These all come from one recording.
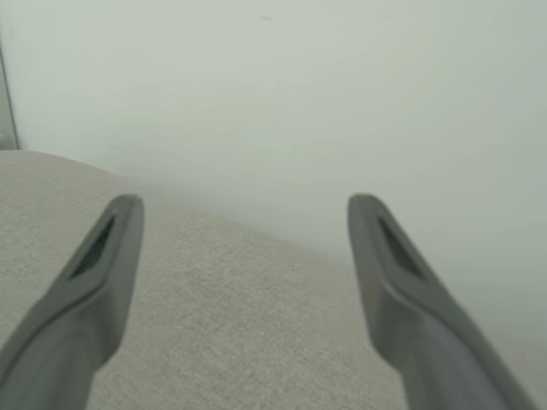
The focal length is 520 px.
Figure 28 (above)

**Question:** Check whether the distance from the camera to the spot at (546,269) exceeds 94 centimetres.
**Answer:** no

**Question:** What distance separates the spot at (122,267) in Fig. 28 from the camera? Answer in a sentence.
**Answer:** The spot at (122,267) in Fig. 28 sits 8.9 centimetres from the camera.

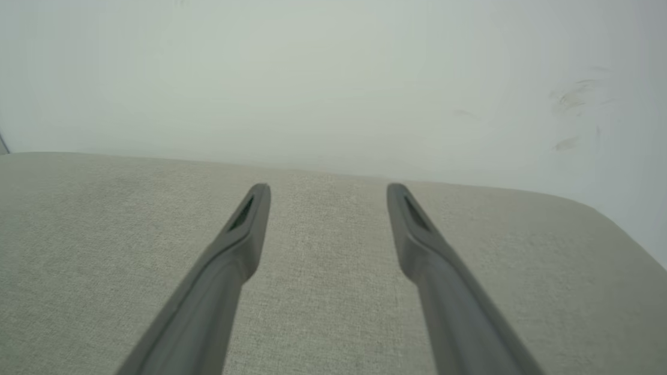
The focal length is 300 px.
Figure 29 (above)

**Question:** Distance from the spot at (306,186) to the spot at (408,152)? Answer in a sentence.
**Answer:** Going straight from the spot at (408,152) to the spot at (306,186) covers 28.1 centimetres.

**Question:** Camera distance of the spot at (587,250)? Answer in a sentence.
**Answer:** From the lens, the spot at (587,250) is about 33.4 centimetres away.

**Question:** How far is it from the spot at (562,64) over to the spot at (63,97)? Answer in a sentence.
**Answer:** Measured in 3D, the distance from the spot at (562,64) to the spot at (63,97) is 106.1 centimetres.

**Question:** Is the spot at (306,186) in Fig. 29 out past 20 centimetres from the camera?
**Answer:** yes

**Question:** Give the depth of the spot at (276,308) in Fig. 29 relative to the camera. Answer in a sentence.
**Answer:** By my estimate, the spot at (276,308) in Fig. 29 is 24.8 centimetres from the camera.

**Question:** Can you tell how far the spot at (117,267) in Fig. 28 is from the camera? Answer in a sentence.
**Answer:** The z-distance from the camera to the spot at (117,267) in Fig. 28 is 8.7 centimetres.

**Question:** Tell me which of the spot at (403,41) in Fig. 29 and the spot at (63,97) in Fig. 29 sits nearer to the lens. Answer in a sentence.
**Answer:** The nearer to the camera, of the spot at (403,41) in Fig. 29 and the spot at (63,97) in Fig. 29, is the spot at (403,41) in Fig. 29.

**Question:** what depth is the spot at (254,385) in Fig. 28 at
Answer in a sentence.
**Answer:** Looking through the camera, the spot at (254,385) in Fig. 28 is about 29.7 centimetres away.

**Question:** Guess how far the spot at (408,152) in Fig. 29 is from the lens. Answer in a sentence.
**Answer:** In camera coordinates, the spot at (408,152) in Fig. 29 has a depth of 61.4 centimetres.

